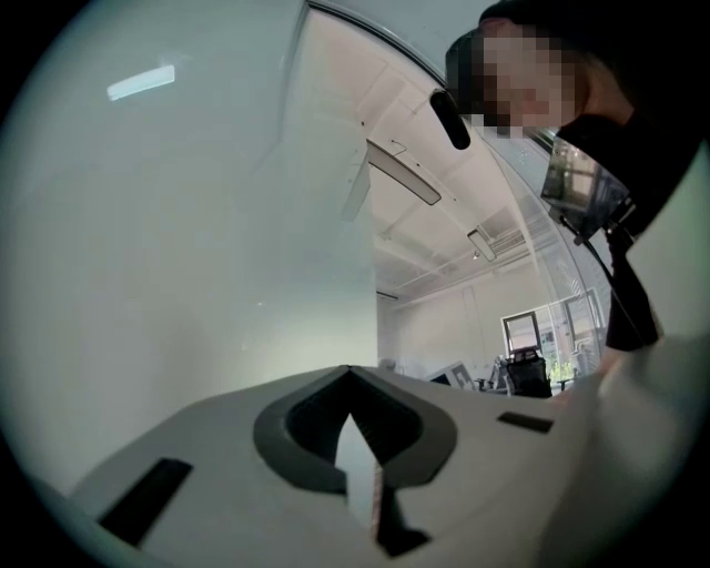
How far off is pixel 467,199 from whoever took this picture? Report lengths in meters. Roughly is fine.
In this image, the depth of pixel 467,199 is roughly 2.57m.

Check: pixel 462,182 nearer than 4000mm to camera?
yes

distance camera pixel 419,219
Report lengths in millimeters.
The depth of pixel 419,219 is 3069mm.

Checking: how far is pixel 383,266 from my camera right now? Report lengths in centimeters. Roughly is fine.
The range from the camera to pixel 383,266 is 450cm.

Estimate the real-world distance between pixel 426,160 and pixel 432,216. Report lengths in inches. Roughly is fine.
Pixel 426,160 and pixel 432,216 sit about 46in from each other.

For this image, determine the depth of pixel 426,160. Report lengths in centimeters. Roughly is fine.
The distance from the camera to pixel 426,160 is 205cm.

